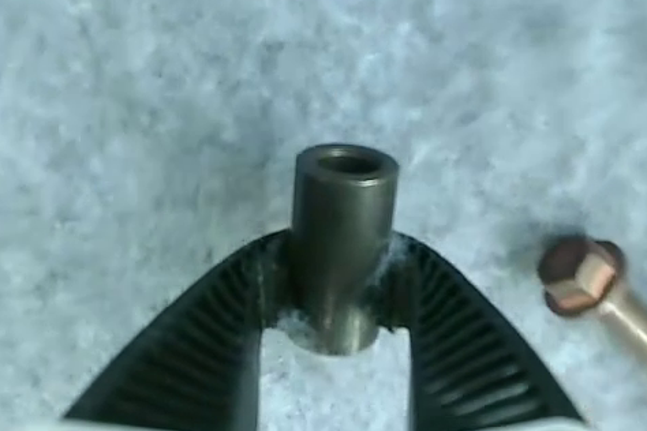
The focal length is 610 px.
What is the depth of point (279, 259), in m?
0.116
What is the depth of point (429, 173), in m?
0.136
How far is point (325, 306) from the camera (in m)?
0.112
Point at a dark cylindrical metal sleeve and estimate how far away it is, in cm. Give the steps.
Pixel: (346, 183)
Edge pixels: (330, 354), (349, 144)
Apparent size = √((349 − 330)² + (354 − 144)²) = 211 px
Real size ≈ 3.9 cm
Distance from the camera = focal length × real size / apparent size = 610 × 3.9 / 211 = 11.3 cm
